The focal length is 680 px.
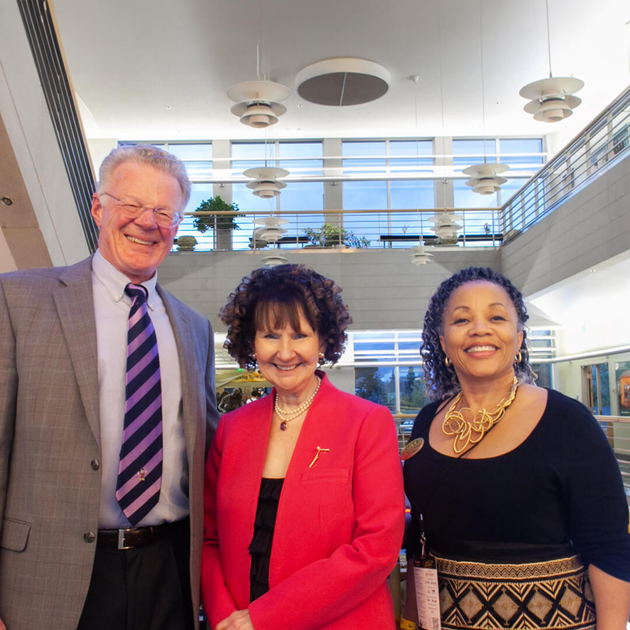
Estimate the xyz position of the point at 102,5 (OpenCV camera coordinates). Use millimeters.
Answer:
(-3627, -5294, 11656)

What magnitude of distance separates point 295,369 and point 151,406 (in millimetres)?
427

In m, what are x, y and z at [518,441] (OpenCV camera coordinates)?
(0.59, 0.37, 1.98)

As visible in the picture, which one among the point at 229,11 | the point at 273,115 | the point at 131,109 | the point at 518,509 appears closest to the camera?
the point at 518,509

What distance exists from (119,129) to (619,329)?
1342 centimetres

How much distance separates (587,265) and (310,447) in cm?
939

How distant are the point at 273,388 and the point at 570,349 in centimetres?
1604

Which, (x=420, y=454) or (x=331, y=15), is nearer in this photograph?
(x=420, y=454)

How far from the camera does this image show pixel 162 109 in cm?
1686

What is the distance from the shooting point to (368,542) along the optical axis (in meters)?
1.71

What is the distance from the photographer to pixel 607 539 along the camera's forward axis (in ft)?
5.98

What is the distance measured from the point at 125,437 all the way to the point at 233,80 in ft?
46.5

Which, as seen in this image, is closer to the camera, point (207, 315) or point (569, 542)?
point (569, 542)

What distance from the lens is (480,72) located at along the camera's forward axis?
1462 centimetres

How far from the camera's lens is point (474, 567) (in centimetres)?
189

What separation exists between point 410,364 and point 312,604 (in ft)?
55.2

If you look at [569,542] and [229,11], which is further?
[229,11]

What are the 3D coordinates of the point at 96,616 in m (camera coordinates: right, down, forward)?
(-0.57, 0.79, 1.79)

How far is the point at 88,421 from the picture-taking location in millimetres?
1799

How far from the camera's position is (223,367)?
8859mm

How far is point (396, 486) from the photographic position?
5.99ft

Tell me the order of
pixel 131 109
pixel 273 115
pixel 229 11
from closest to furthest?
pixel 273 115, pixel 229 11, pixel 131 109

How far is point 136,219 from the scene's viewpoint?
2.06 meters
